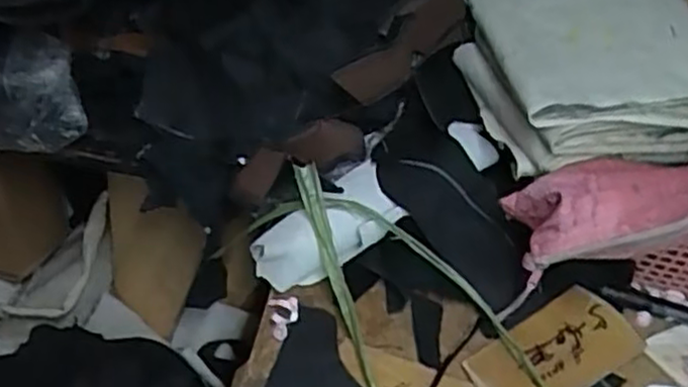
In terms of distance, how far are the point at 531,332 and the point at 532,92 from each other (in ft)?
0.657

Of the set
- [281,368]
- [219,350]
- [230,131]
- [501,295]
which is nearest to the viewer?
[281,368]

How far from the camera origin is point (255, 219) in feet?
2.236

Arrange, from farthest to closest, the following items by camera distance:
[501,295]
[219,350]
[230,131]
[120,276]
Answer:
[120,276] > [219,350] > [230,131] > [501,295]

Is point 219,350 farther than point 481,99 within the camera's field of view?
Yes

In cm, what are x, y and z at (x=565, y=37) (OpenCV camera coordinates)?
(18.7, -13.3, 62.8)

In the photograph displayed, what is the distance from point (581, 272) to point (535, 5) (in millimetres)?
239

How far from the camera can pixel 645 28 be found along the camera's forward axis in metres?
0.643

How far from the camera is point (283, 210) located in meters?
0.664

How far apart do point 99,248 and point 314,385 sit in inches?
23.86

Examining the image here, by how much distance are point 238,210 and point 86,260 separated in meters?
0.453

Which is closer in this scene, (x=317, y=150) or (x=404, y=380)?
(x=404, y=380)

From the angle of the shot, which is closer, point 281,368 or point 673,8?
point 281,368

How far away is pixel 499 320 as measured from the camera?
0.618 meters

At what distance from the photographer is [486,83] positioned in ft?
2.205

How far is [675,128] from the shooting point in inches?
24.33

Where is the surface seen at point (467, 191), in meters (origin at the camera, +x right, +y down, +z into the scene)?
(0.115, -0.003, 0.696)

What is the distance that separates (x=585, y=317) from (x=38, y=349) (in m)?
0.566

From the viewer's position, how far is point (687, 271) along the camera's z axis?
0.642m

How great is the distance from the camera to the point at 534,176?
0.629m

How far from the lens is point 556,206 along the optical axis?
1.895ft

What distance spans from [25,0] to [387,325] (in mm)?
478

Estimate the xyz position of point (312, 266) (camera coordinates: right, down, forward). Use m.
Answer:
(-0.028, 0.063, 0.630)
